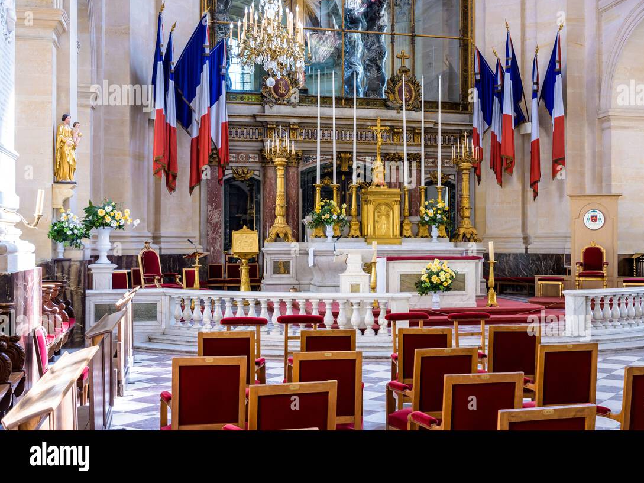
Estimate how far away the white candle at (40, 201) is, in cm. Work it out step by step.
Opposite edges: (41, 189), (38, 217)
Actual size ≈ 31.4 cm
Size in pixels = √((41 - 38)² + (217 - 189)²) = 28 px
Focal length ≈ 710 px
Distance = focal length · actual size / size in pixels = 710 · 31.4 / 28 = 796.2 cm
